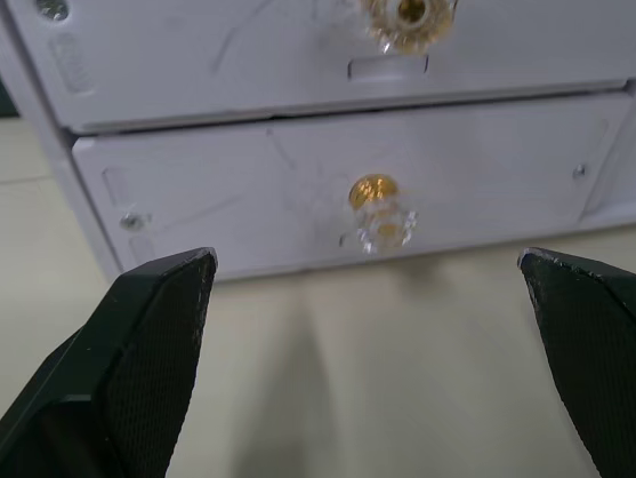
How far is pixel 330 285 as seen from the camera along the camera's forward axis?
15.8cm

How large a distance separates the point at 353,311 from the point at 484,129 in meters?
0.070

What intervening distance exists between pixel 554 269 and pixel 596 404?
2.6 cm

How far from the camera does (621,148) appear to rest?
5.77 inches

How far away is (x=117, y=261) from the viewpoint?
0.146 meters

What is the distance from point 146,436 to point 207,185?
7.9 cm

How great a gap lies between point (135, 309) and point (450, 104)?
3.78 inches

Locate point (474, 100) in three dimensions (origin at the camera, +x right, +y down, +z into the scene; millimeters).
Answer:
(43, -38, 121)

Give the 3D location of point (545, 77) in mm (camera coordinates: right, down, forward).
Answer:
(61, -43, 116)

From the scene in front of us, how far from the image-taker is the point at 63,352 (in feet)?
0.206

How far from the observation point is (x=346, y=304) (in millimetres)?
152

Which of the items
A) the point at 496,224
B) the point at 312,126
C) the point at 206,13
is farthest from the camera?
the point at 496,224

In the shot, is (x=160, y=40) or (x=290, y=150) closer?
(x=160, y=40)

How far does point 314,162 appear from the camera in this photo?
131 mm

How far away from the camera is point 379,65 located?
0.110 m

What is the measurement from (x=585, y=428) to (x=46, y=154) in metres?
0.139

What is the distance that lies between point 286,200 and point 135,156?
0.146 ft

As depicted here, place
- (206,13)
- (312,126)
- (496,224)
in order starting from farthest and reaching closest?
(496,224) > (312,126) > (206,13)

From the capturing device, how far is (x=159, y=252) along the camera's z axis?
14.5 centimetres

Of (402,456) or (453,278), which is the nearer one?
(402,456)

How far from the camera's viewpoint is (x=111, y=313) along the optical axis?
6.6 cm

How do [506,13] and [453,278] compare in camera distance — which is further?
[453,278]

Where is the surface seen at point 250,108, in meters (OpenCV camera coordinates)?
(-0.017, -0.033, 0.113)
